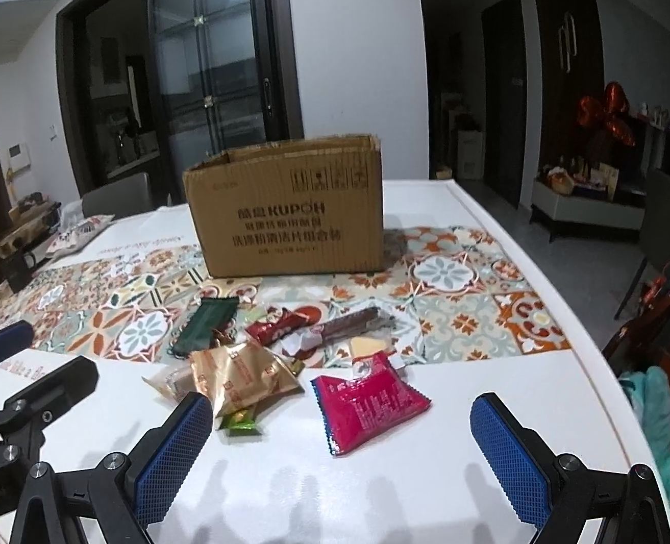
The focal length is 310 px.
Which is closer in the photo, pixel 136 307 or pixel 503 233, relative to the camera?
pixel 136 307

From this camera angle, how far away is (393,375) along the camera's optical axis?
0.207 m

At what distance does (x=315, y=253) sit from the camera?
0.371 metres

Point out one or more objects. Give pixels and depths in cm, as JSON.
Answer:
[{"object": "open cardboard box", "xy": [286, 209], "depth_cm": 34.3}, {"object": "magenta packet", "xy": [368, 403], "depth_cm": 19.3}, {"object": "white table", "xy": [388, 536], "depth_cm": 13.4}, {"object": "copper-gold foil bag", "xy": [240, 373], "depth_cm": 21.5}, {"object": "red wrapper", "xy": [283, 324], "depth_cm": 29.3}, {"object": "long brown stick pack", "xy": [352, 324], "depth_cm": 28.3}]

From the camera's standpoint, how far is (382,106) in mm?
1306

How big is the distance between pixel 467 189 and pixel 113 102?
367.9cm

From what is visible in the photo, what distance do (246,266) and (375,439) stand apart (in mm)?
270

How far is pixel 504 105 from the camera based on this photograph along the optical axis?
2465 mm

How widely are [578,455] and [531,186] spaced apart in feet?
8.663

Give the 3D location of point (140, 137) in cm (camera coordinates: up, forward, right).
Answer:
(152.9, 274.3, -212.3)

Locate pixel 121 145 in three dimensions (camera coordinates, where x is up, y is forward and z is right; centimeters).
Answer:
(131.0, 242.6, -211.1)

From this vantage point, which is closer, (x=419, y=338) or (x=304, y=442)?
(x=304, y=442)

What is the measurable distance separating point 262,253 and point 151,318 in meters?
0.165

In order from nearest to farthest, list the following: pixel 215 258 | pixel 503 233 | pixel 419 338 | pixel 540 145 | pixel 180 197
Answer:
pixel 419 338, pixel 215 258, pixel 503 233, pixel 180 197, pixel 540 145

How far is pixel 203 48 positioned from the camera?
1243 millimetres

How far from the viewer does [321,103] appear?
131.3 centimetres

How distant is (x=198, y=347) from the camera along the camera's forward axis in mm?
281

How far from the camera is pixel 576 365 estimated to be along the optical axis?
0.716ft
